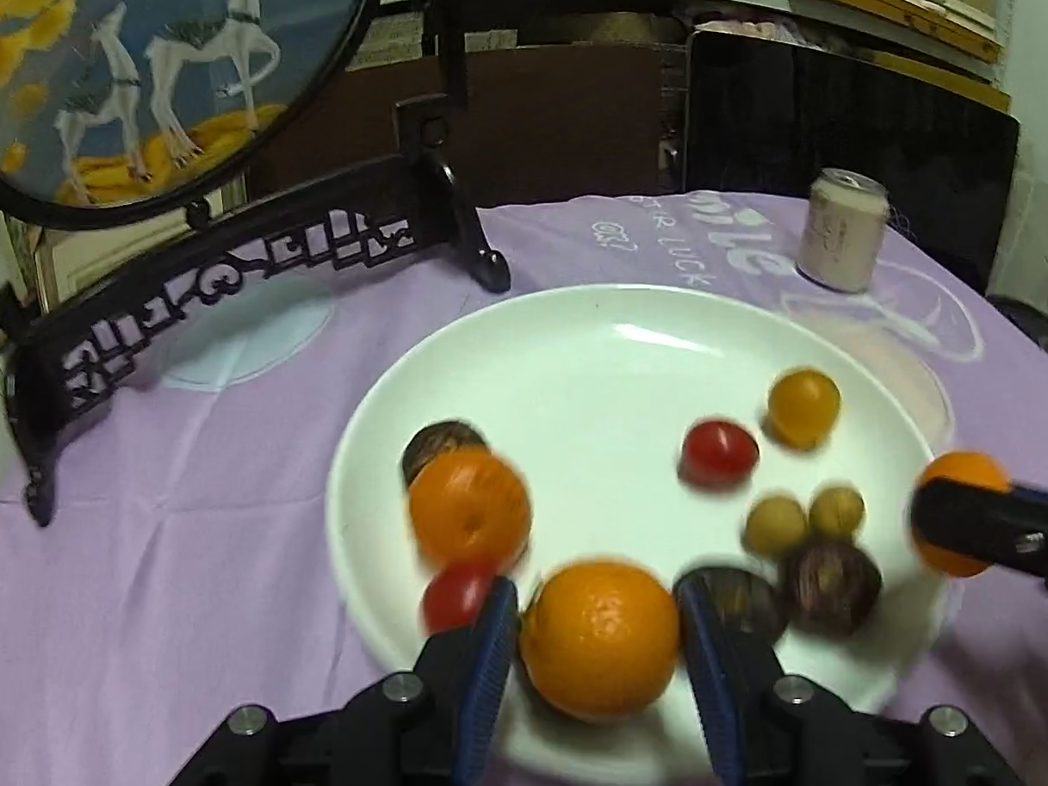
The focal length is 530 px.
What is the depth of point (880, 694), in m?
0.132
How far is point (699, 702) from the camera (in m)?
0.094
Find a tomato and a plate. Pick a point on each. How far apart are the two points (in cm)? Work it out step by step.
Tomato: pixel (716, 453), depth ≈ 21.3 cm
Plate: pixel (587, 386), depth ≈ 27.3 cm
Difference in the image plane ≈ 6.4 cm
Depth difference = 27.3 − 21.3 = 6.0 cm
Total distance = √(difference in the image plane² + depth difference²) = √(6.4² + 6.0²) = 8.8 cm
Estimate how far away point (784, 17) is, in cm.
82.4
